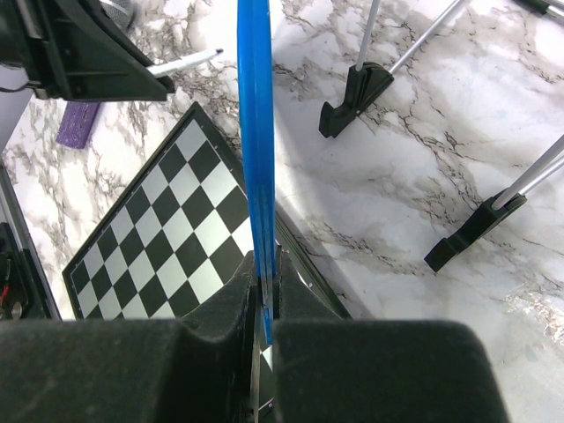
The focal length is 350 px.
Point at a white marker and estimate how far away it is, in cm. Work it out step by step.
Location: (159, 70)
Edge pixels: (151, 72), (222, 52)
Span in the image = √((222 - 151)² + (72 - 52)²) = 74 px
Actual span ≈ 6.4 cm
Depth = focal length · actual span / span in the image = 350 · 6.4 / 74 = 30.3 cm
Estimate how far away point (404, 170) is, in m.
0.283
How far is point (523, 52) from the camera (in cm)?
25.1
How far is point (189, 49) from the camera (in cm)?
44.4
